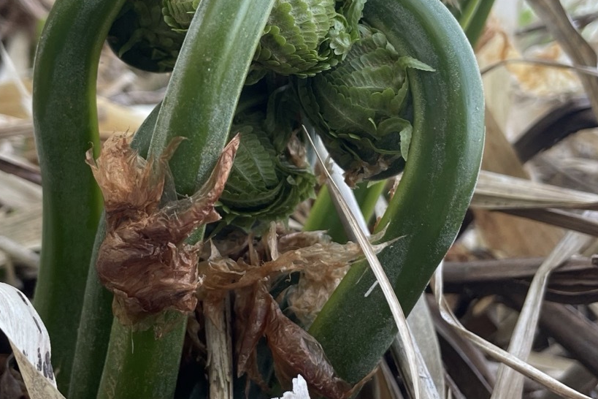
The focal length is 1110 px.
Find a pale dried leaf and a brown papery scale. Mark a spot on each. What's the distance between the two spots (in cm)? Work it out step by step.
Pale dried leaf: pixel (577, 53), depth ≈ 33.4 cm
Brown papery scale: pixel (152, 230), depth ≈ 20.2 cm
Difference in the image plane ≈ 12.2 cm
Depth difference = 33.4 − 20.2 = 13.2 cm
Straight-line distance = √(difference in the image plane² + depth difference²) = √(12.2² + 13.2²) = 18.0 cm
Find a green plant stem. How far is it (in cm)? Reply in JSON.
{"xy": [198, 152], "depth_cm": 20.3}
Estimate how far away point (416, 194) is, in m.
0.219
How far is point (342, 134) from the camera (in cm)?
22.7
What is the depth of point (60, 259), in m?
0.260
